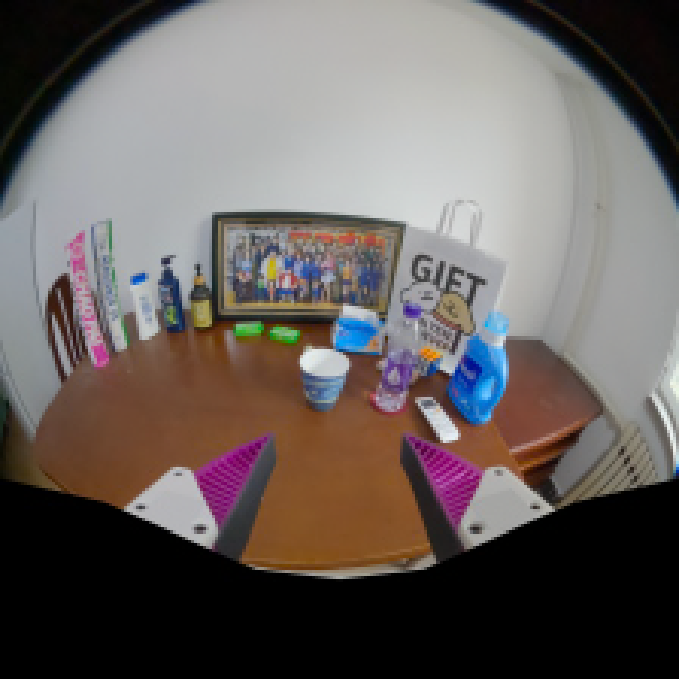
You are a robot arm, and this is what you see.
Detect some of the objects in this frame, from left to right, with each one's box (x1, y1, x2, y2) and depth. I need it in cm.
1. white shampoo bottle: [130, 273, 161, 340]; 64.0 cm
2. dark blue pump bottle: [158, 255, 185, 333]; 62.9 cm
3. framed group photo: [212, 212, 406, 321]; 76.7 cm
4. green small packet: [233, 321, 264, 336]; 74.4 cm
5. green small packet: [270, 327, 300, 343]; 73.2 cm
6. blue paper cup: [300, 349, 349, 412]; 52.8 cm
7. blue tissue pack: [333, 318, 385, 355]; 72.2 cm
8. clear plastic bottle: [373, 303, 421, 412]; 46.3 cm
9. white gift bag: [388, 200, 506, 373]; 60.2 cm
10. white remote control: [415, 397, 458, 443]; 50.4 cm
11. blue detergent bottle: [446, 312, 509, 424]; 50.3 cm

